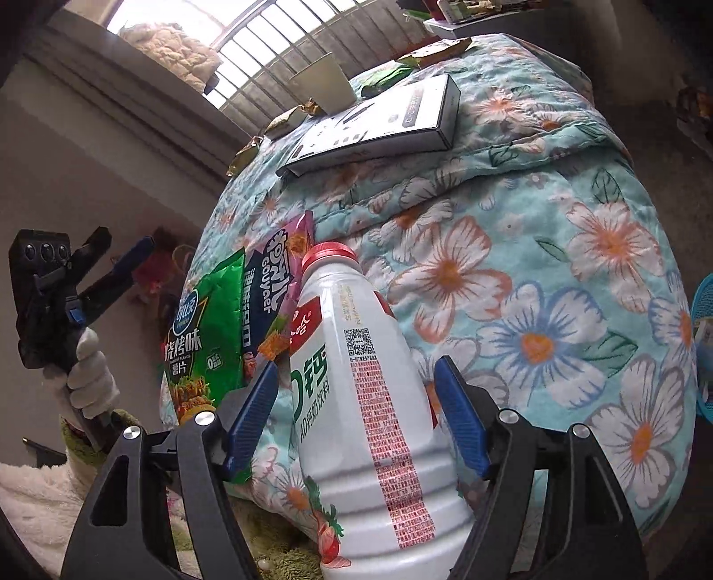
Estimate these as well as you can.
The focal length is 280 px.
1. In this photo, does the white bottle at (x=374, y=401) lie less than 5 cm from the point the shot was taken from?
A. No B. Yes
A.
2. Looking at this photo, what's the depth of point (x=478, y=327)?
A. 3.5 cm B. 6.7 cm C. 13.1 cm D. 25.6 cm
C.
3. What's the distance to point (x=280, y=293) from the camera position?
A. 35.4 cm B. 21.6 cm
B.
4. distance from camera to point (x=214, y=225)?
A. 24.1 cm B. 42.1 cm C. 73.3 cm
B.
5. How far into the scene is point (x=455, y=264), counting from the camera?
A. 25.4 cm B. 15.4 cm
B.
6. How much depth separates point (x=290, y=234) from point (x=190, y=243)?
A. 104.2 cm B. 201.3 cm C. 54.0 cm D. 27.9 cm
A.
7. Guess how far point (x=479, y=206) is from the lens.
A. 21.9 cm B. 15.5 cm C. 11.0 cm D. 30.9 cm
B.
